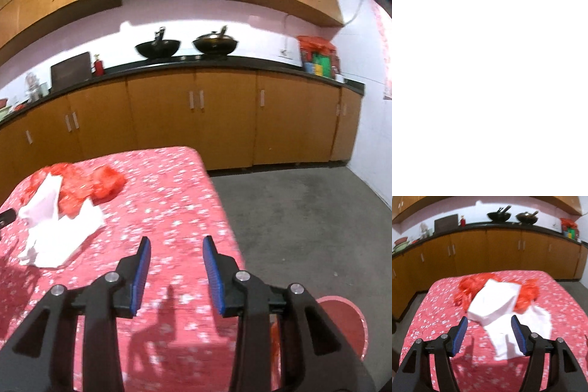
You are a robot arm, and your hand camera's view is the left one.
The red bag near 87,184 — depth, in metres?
about 0.273 m
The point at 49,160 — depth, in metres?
about 0.994 m
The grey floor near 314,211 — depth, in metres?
about 0.969 m
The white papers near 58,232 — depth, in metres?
about 0.234 m
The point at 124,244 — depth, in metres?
about 0.225 m
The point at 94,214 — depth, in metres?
about 0.256 m
